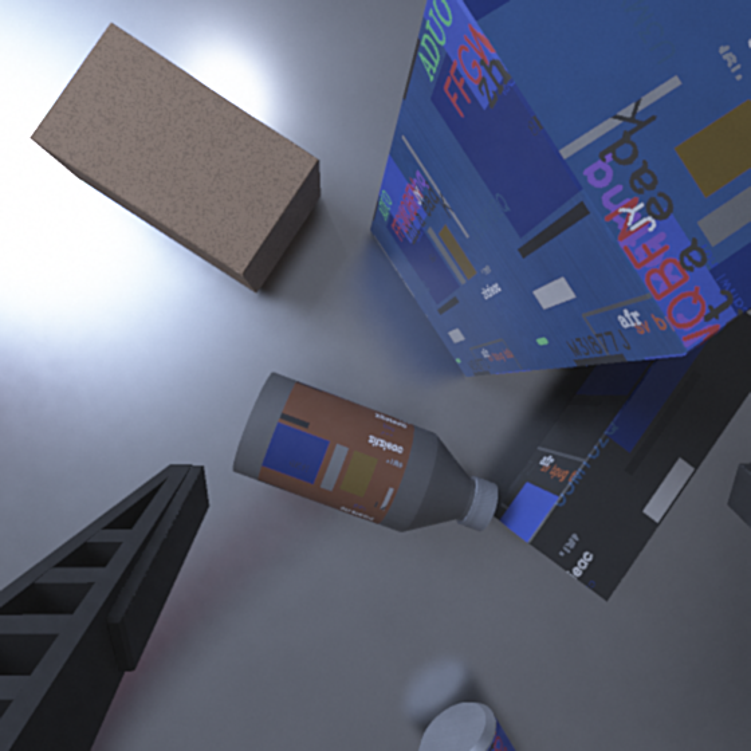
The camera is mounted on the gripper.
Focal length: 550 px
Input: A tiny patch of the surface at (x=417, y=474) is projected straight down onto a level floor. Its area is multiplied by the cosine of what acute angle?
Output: 13°
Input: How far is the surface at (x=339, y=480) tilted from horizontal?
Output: 21°
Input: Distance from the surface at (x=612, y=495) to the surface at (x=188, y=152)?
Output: 294 millimeters
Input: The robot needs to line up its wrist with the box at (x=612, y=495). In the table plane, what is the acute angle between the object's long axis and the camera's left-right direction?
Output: 53°
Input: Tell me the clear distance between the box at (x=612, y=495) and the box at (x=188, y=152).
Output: 208 millimeters
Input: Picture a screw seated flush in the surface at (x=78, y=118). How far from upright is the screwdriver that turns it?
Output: 0°
